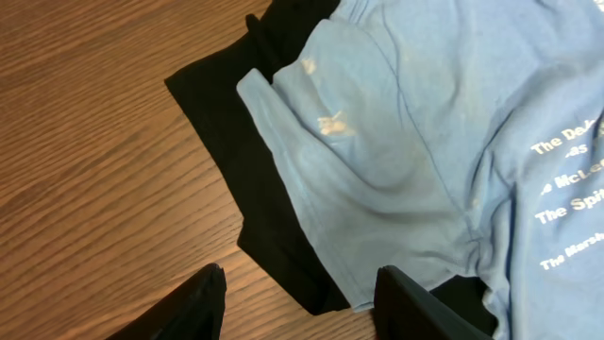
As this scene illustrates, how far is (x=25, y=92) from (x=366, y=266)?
309mm

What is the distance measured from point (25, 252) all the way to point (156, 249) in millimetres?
110

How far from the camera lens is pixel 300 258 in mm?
230

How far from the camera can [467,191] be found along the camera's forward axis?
227 mm

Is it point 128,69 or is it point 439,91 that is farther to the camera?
point 128,69

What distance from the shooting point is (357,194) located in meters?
0.214

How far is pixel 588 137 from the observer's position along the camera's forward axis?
0.746ft

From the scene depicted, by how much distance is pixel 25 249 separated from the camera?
0.247m

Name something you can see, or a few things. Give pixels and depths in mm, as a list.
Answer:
- T-shirt [396,142]: 226 mm
- black garment [237,133]: 237 mm

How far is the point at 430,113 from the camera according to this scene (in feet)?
0.753

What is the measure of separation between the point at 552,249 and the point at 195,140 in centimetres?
28.2

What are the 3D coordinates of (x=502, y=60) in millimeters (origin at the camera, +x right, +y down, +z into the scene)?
(156, -83, 232)

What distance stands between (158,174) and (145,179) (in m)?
0.011

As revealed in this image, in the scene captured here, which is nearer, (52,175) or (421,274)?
(421,274)

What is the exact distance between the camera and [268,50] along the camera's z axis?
0.734 ft

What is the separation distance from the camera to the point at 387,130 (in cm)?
22.7

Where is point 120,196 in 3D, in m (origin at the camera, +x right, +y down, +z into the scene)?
(-0.144, 0.023, 0.245)
